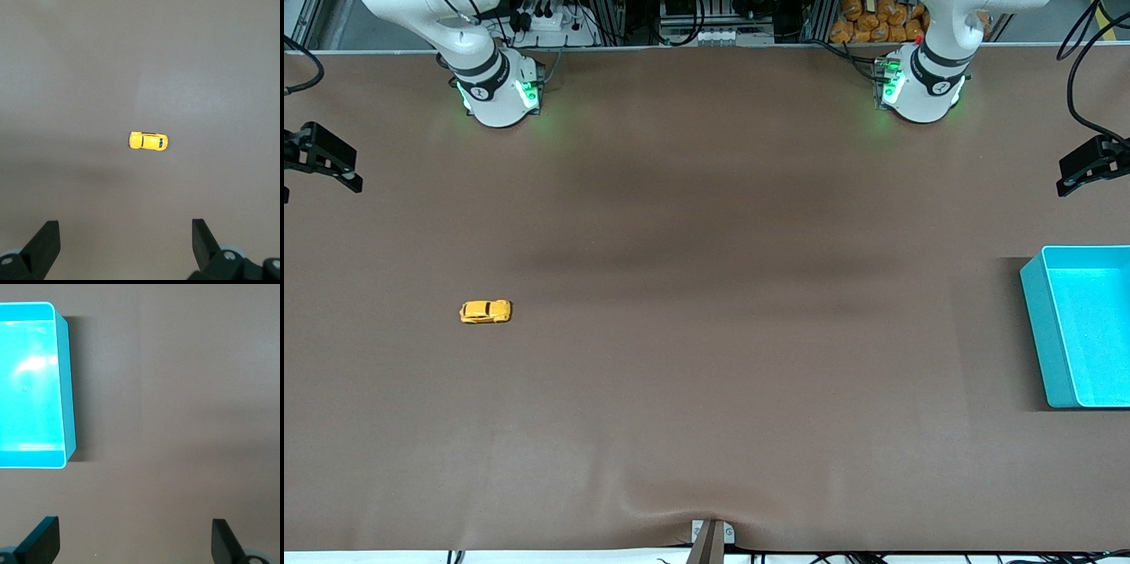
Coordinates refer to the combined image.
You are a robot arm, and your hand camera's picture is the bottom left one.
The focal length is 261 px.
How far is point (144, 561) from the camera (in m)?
0.697
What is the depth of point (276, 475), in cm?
63.9
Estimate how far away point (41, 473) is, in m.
0.649
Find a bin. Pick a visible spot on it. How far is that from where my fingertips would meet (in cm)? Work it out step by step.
Where the fingertips would meet: at (136, 533), depth ≈ 16.4 cm
Bin: at (66, 386), depth ≈ 55.9 cm
Ahead = object depth - fingertip depth = 55.9 - 16.4 = 39.5 cm
Right of the fingertips ≈ -17.4 cm
Down from the fingertips ≈ -16.9 cm
Straight-line distance = √(ahead² + right² + down²) = √(39.5² + (-17.4)² + (-16.9)²) = 46.4 cm
